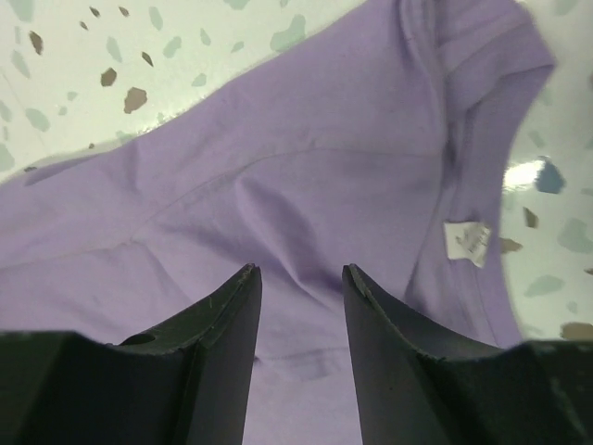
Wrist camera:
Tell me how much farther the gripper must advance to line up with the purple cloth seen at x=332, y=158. 8.2 centimetres
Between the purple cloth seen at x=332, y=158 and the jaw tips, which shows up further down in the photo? the jaw tips
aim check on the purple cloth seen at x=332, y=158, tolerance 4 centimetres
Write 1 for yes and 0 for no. 1
